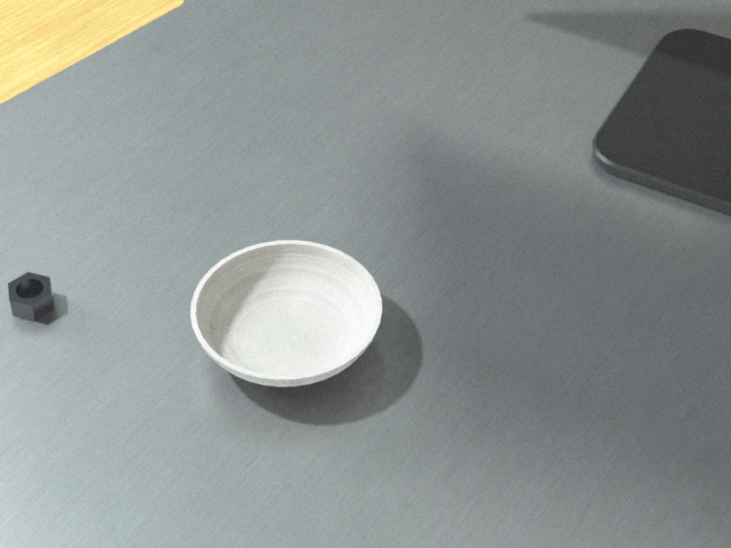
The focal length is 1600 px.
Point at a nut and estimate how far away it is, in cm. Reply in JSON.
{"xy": [28, 288], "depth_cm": 98.8}
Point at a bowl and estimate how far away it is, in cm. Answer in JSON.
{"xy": [286, 312], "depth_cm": 97.6}
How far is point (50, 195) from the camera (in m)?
1.056
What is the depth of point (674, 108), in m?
1.103
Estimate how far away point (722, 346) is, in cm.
96.2
